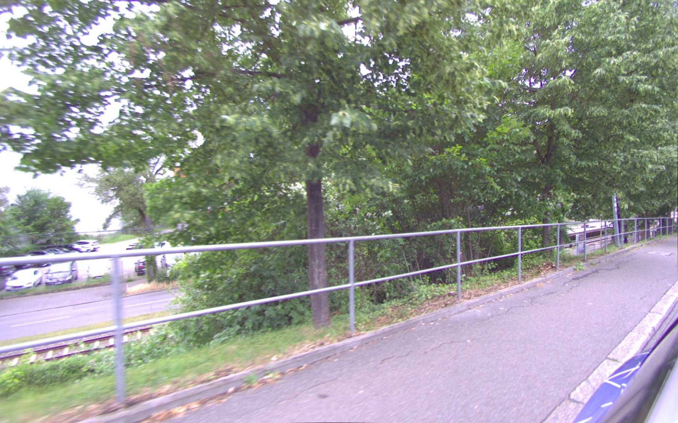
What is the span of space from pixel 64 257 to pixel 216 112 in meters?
2.19

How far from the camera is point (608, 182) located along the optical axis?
9847 mm

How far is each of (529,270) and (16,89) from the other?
8223mm

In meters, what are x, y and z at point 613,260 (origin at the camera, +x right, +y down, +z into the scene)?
(7.09, 1.29, 8.89)

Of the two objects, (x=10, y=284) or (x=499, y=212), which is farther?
(x=10, y=284)

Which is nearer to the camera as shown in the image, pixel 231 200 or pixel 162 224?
pixel 162 224

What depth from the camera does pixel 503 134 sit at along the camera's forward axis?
22.8 ft

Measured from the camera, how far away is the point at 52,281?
29.4m

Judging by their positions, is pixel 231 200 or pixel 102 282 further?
pixel 102 282

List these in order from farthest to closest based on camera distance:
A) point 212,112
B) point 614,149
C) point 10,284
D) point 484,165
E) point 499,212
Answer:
point 10,284, point 499,212, point 614,149, point 484,165, point 212,112

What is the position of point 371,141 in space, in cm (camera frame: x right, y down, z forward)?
(41, -70, 388)

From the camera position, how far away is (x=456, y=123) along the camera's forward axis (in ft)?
13.5

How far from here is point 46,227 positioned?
4771cm

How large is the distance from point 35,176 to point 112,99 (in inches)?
45.7

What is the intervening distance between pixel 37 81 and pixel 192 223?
1893 mm

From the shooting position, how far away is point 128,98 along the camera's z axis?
3.71 m

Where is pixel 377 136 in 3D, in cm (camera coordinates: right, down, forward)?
(51, -81, 416)

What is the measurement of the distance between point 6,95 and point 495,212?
37.5 ft

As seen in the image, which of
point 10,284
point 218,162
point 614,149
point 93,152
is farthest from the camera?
point 10,284

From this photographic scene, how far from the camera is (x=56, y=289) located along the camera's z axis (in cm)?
2921

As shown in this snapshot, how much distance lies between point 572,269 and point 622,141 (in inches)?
137

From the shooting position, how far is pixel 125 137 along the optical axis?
434 cm

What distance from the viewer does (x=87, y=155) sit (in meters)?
3.89
